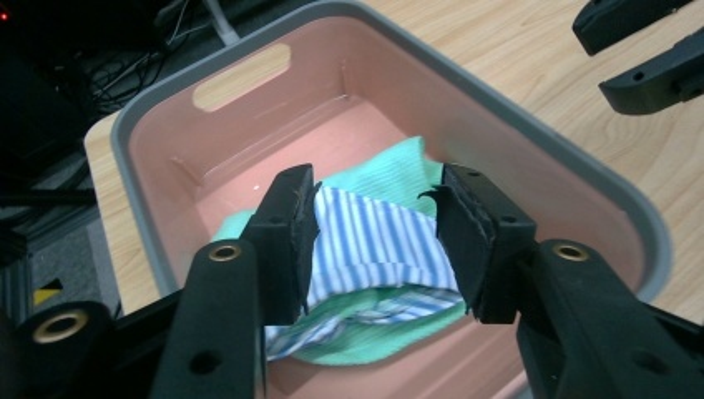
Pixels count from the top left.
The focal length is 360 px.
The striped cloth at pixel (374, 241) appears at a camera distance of 0.22 meters.
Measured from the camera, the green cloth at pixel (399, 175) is 0.24 meters away.
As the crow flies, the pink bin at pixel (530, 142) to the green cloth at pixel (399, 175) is 0.08 meters.
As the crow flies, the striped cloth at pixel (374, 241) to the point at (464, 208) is 0.13 meters.
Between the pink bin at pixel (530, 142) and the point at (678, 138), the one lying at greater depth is the point at (678, 138).
